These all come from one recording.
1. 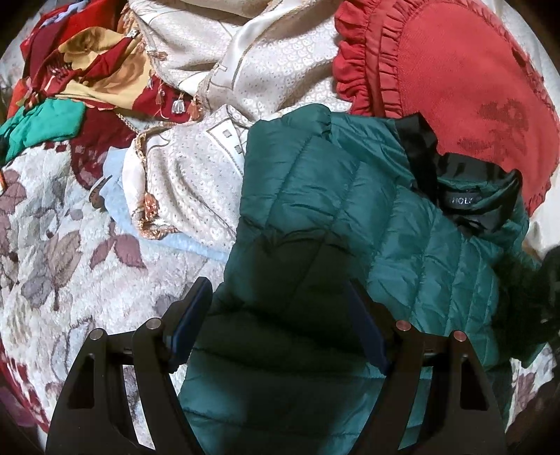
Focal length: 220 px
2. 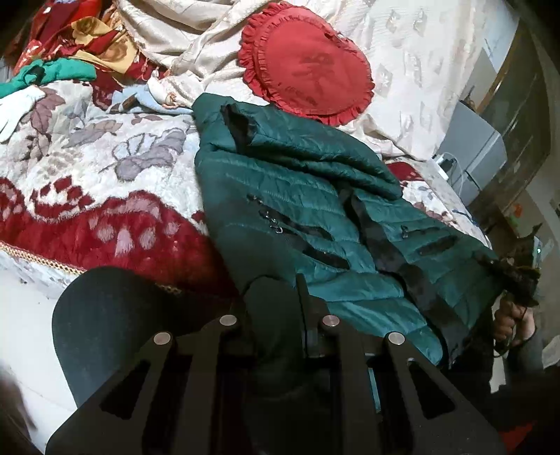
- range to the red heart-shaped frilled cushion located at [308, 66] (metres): 0.457
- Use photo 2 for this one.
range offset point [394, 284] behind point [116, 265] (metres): 0.049
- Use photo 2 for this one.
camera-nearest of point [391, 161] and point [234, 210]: point [234, 210]
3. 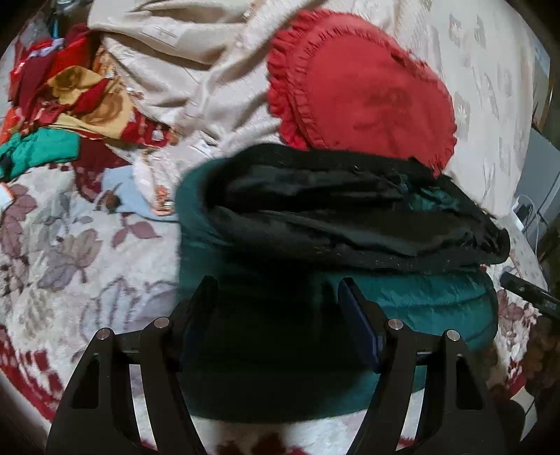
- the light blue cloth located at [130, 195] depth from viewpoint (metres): 0.258
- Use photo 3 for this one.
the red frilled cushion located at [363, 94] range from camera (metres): 0.285
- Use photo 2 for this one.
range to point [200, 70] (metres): 0.430
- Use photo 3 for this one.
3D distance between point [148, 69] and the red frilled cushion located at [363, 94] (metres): 0.451
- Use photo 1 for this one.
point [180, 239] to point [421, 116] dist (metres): 0.259
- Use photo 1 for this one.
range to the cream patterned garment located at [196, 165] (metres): 0.187
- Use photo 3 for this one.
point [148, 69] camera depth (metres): 0.313
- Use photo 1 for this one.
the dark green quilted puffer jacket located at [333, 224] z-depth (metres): 0.167
